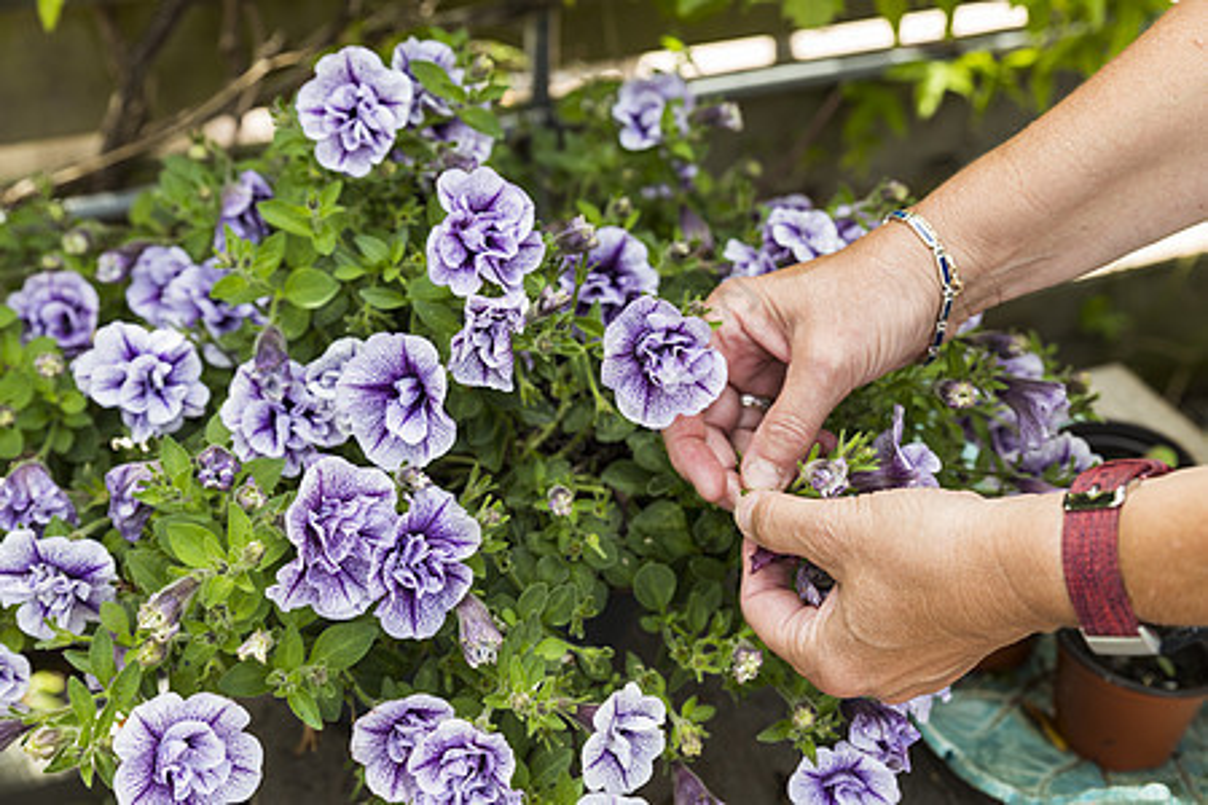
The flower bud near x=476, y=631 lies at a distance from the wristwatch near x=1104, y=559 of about 200 millimetres.
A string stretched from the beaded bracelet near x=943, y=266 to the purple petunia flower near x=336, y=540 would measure 252 millimetres.
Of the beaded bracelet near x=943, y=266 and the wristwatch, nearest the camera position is the wristwatch.
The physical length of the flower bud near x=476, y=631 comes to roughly 24 millimetres.
